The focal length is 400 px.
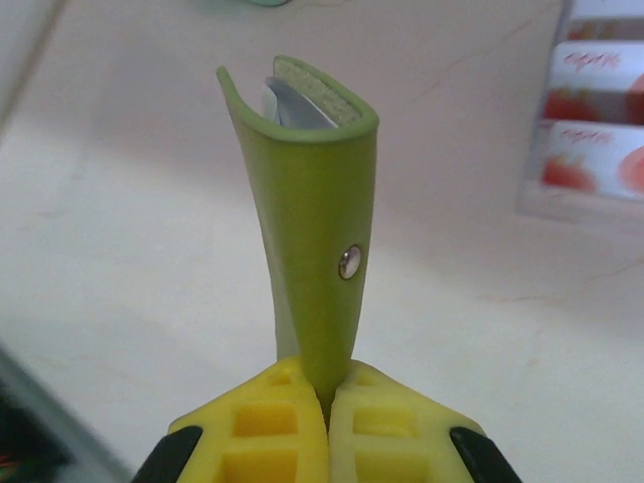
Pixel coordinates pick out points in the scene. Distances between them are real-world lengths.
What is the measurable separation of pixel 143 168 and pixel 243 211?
0.139 m

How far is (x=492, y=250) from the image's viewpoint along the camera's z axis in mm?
232

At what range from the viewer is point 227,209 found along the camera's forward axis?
1.071 ft

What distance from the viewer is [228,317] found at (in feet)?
0.984

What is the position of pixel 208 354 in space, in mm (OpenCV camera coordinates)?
(-84, 86, 299)

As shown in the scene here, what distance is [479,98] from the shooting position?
25.9 cm

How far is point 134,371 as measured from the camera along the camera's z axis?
0.328 m

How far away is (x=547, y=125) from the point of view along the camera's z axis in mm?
191

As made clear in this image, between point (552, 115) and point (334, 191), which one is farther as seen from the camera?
point (552, 115)

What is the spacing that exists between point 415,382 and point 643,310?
4.80 inches

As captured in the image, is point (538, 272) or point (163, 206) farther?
point (163, 206)

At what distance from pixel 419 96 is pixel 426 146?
0.132 ft

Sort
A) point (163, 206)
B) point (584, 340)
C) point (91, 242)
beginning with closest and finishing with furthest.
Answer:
point (584, 340)
point (163, 206)
point (91, 242)

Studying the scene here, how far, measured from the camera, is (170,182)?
0.365 m

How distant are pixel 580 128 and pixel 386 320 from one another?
14.5 cm

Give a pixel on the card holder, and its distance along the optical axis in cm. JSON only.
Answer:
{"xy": [313, 201], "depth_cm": 6.0}

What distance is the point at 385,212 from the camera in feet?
0.875

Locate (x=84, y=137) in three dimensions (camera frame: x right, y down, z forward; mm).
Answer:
(-269, -119, 446)
